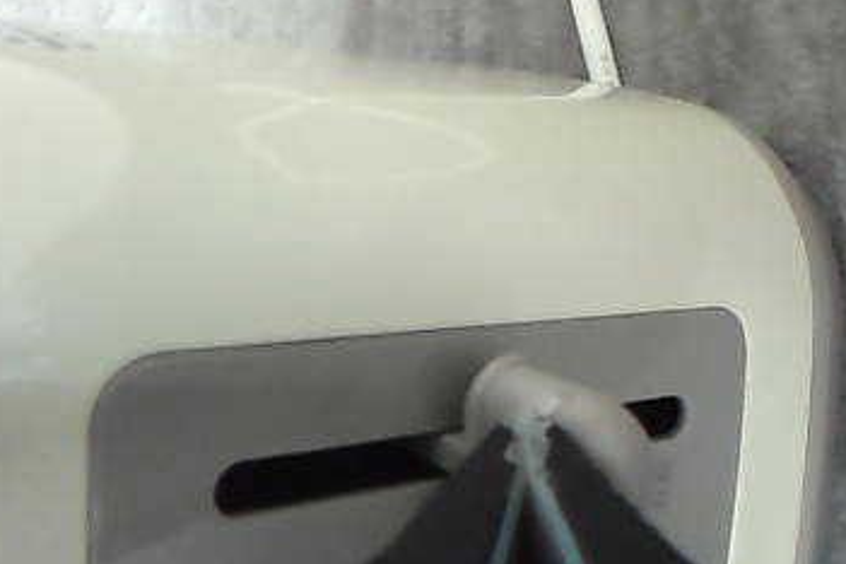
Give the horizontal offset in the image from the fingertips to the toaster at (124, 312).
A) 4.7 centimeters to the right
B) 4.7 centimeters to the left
B
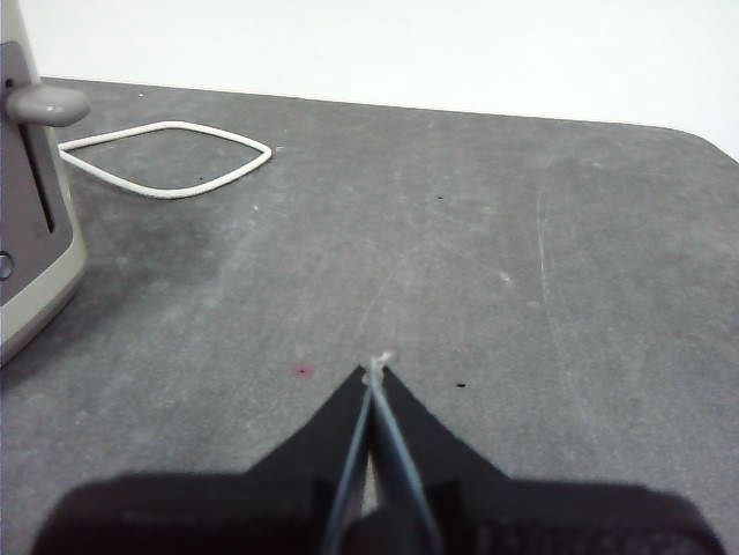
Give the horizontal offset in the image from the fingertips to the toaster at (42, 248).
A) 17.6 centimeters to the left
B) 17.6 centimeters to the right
A
